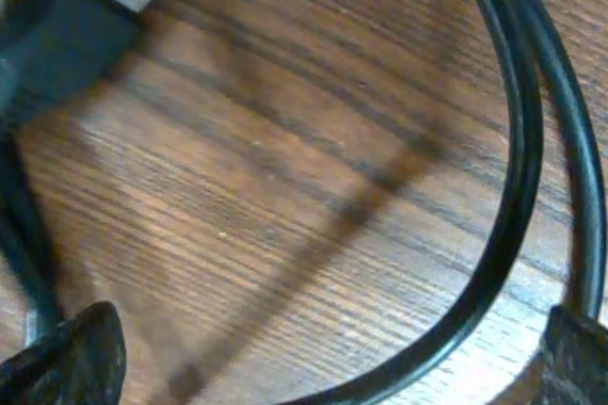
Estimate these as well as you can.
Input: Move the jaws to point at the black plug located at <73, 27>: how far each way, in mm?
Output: Left 50 mm; up 42 mm.
